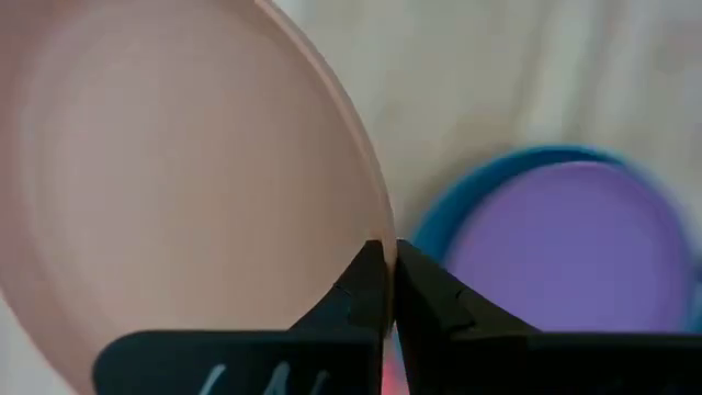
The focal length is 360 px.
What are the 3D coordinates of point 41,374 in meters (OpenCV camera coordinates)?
(-0.249, 0.138, 0.280)

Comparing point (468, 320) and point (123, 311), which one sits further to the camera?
point (123, 311)

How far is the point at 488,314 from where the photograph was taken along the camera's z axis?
0.063 m

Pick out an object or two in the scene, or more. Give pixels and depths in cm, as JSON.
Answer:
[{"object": "blue plate", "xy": [484, 193], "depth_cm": 27.3}, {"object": "purple plate", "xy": [572, 246], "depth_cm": 28.9}, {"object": "orange-brown plate", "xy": [187, 187], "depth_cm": 13.0}]

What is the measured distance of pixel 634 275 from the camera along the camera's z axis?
292 millimetres

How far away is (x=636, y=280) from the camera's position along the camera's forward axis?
11.49 inches

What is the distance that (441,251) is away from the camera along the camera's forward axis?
0.274m

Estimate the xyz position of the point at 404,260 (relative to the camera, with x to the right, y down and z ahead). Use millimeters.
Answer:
(13, 15, 90)

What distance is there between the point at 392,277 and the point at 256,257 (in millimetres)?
57

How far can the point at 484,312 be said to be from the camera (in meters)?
0.064

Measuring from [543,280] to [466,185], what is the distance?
10.7 cm

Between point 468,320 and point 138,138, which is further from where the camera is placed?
point 138,138

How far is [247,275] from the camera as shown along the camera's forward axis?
13.0 cm

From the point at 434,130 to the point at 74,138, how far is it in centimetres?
22.7

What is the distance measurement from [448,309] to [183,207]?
0.107 meters

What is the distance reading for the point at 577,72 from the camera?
0.282 meters

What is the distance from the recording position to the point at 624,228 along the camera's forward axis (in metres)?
0.288

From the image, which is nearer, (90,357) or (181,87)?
(181,87)
